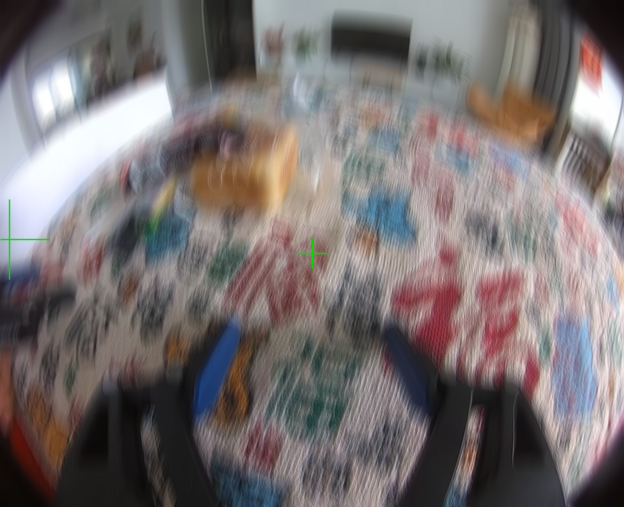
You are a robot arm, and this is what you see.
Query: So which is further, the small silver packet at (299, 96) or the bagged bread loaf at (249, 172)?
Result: small silver packet
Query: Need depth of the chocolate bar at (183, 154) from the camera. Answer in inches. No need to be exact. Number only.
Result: 6
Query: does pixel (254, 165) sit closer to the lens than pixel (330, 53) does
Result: Yes
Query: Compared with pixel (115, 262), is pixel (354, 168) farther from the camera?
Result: Yes
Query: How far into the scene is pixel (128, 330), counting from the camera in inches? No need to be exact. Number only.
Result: 4
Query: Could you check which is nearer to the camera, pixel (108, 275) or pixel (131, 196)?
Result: pixel (108, 275)
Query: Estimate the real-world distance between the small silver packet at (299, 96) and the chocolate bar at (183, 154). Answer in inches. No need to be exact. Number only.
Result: 10
